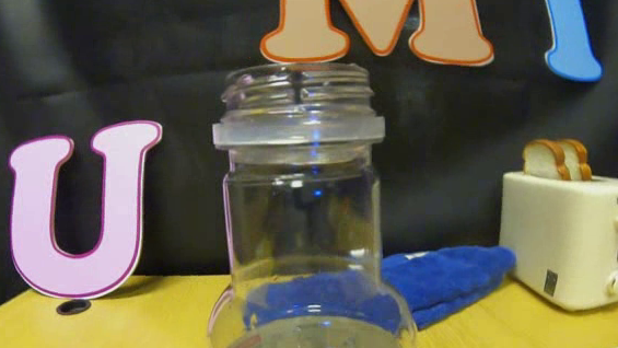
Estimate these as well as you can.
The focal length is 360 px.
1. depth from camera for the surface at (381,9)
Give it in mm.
around 448 mm
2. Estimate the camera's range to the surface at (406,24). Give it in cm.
around 45.4 cm
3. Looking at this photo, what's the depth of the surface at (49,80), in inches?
around 17.2 in
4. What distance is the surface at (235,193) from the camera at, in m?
around 0.079 m
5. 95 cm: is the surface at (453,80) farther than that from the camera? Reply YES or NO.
NO
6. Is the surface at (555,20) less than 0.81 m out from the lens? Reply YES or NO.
YES
